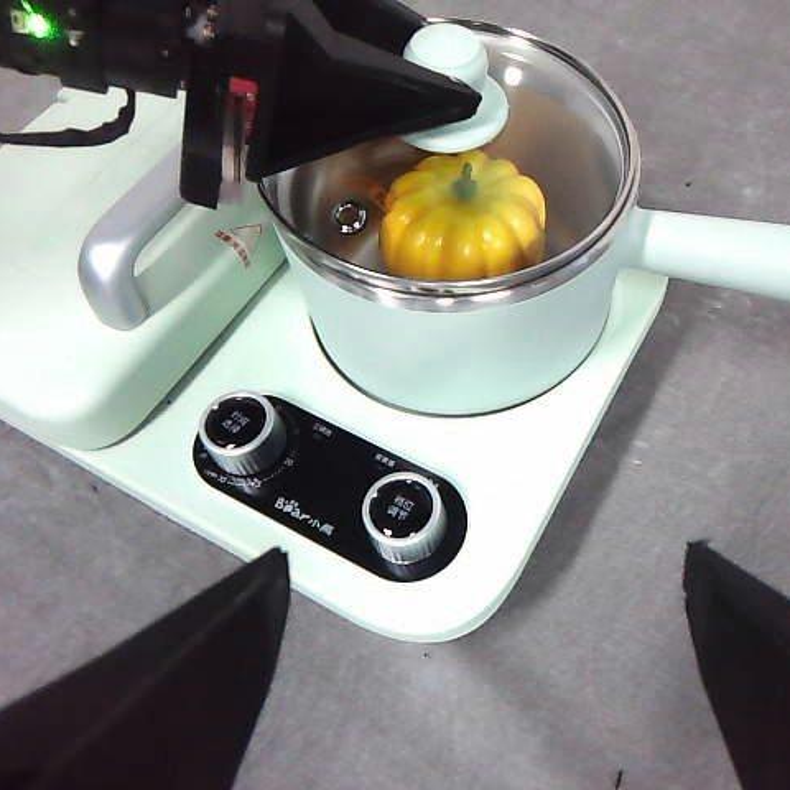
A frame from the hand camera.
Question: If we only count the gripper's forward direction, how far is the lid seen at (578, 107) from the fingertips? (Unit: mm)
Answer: About 242 millimetres, forward only.

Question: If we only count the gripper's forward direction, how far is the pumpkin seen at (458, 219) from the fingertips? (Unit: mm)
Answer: About 241 millimetres, forward only.

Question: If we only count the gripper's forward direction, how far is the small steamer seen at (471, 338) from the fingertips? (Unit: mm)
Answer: About 176 millimetres, forward only.

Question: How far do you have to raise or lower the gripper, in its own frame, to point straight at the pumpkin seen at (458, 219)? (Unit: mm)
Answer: In the gripper frame, the vertical correction needed to align with the pumpkin seen at (458, 219) is 23 millimetres up.

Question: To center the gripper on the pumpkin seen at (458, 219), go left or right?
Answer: Hmm, left.

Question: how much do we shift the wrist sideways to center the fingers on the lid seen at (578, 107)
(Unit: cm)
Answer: 4.1 centimetres right to line up with the lid seen at (578, 107).

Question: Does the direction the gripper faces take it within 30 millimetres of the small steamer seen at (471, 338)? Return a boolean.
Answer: True

